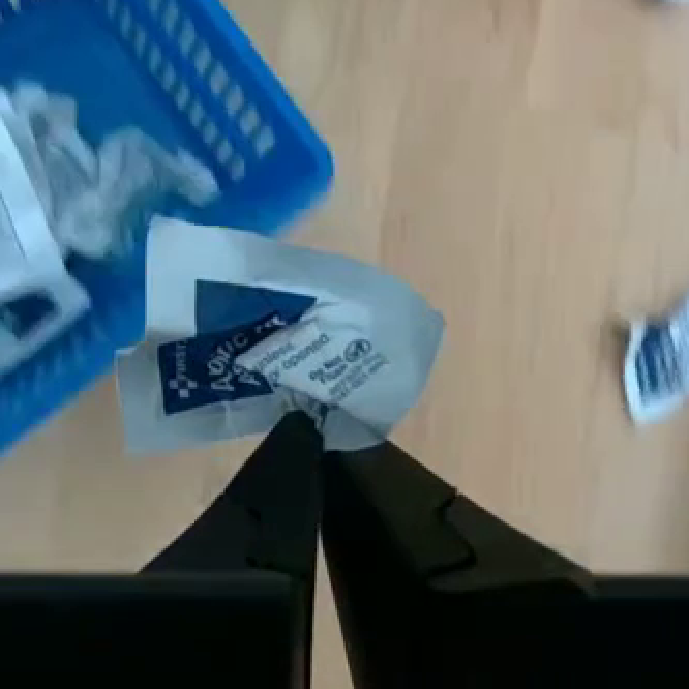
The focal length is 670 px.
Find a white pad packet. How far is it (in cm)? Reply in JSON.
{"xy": [288, 327], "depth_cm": 9.7}
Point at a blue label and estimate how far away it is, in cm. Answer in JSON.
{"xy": [241, 313], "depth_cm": 9.8}
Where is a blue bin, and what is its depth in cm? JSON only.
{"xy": [90, 17], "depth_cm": 21.0}
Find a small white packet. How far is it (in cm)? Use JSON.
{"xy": [679, 369], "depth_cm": 25.9}
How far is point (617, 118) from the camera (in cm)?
25.9
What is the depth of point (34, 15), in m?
0.205
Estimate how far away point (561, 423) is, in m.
0.251
